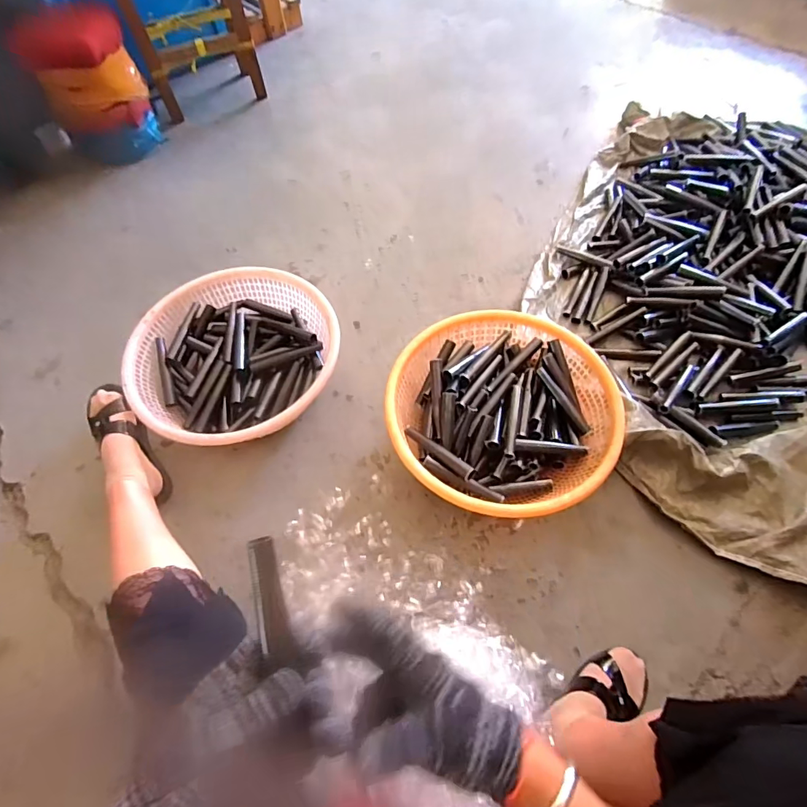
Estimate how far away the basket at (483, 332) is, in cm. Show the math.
Endpoints: (384, 414), (625, 414)
Actual size ~ 45.3 cm
Size in the image = 625 - 384 = 241 px
Focal length ~ 460 px
Distance = focal length * actual size / size in the image = 460 * 45.3 / 241 = 86.5 cm
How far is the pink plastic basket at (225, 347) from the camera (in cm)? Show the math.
Endpoints: (122, 356), (338, 356)
Actual size ~ 44.6 cm
Size in the image = 338 - 122 = 216 px
Distance = focal length * actual size / size in the image = 460 * 44.6 / 216 = 95.0 cm
